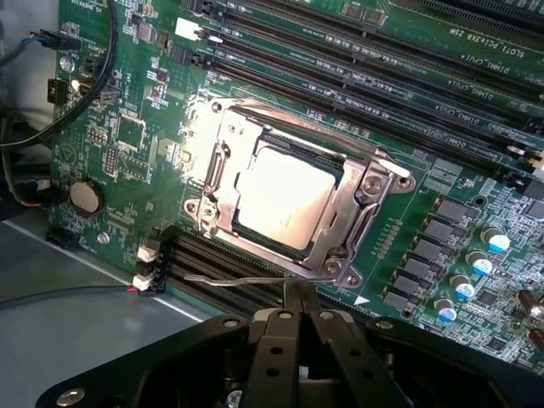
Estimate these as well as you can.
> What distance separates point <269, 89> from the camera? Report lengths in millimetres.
150 millimetres
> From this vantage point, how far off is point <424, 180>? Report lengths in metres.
0.146 metres
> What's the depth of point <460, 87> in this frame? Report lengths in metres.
0.130 metres
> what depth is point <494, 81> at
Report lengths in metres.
0.126 metres
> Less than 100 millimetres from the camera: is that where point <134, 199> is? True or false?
false
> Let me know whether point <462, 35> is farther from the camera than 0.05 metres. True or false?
true
